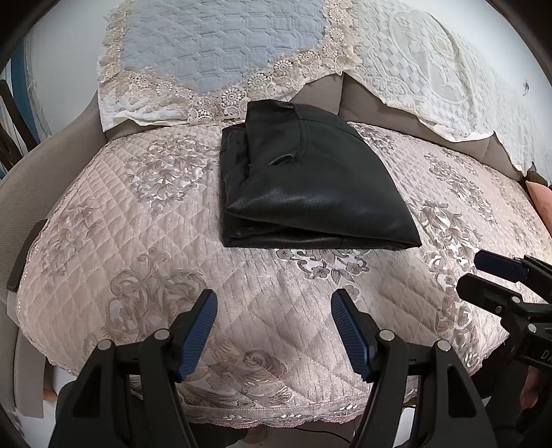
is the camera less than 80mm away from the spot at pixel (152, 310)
No.
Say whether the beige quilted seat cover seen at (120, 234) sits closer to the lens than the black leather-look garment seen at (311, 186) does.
No.
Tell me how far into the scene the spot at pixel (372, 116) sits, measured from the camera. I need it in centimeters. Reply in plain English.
From the lens, the spot at pixel (372, 116) is about 49.0cm away.
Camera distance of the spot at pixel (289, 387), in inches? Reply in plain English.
The spot at pixel (289, 387) lies at roughly 5.4in from the camera.
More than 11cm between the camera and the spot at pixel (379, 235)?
Yes.
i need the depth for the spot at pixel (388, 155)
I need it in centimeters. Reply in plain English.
The distance from the camera to the spot at pixel (388, 155) is 38.5cm.
